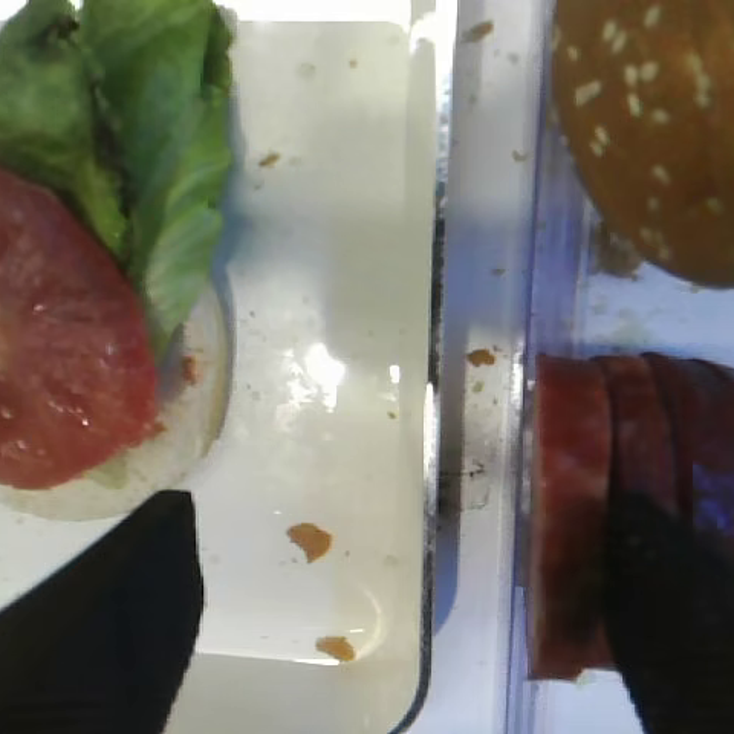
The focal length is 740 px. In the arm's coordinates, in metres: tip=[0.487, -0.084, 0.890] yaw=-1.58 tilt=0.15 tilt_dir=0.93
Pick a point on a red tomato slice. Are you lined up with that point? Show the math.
Red tomato slice: pixel (34, 370)
Spot straight below the gripper: (427, 427)
Error right in the image ~ -0.082 m
Error up in the image ~ 0.014 m
Image right, in the arm's axes = (cos(yaw), sin(yaw)) = (cos(-1.58), sin(-1.58)) = (-0.009, -1.000)
Image up, in the arm's axes = (-sin(yaw), cos(yaw)) = (1.000, -0.009)
Move = error right * image right + error up * image up = -0.082 * (-0.009, -1.000) + 0.014 * (1.000, -0.009) = (0.015, 0.082) m
Target = tip + move = (0.487, -0.084) + (0.015, 0.082) = (0.502, -0.002) m
Distance to move = sqrt(0.015**2 + 0.082**2) = 0.083 m
Lined up (within 0.02 m)? 0.083 >= 0.02, so no
